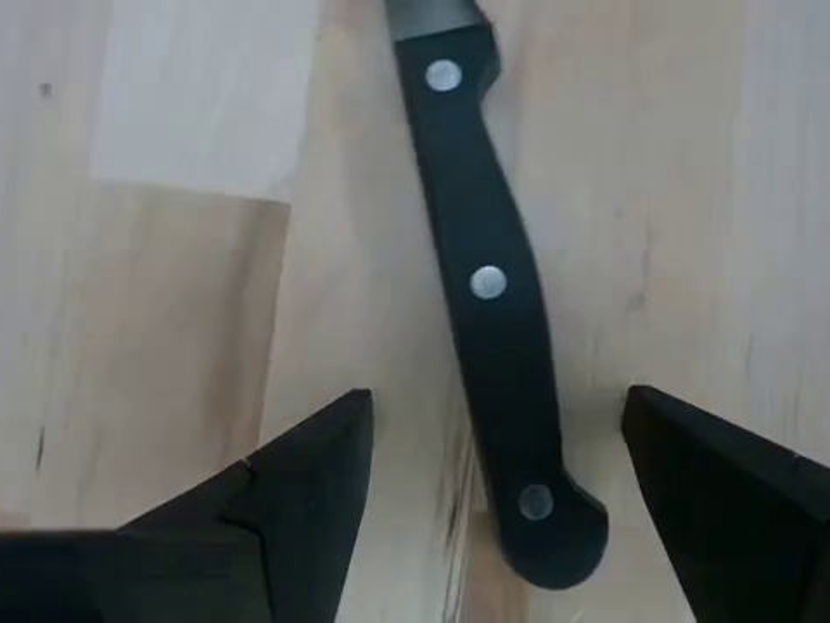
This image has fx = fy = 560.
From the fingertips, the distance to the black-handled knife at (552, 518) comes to 1 in.
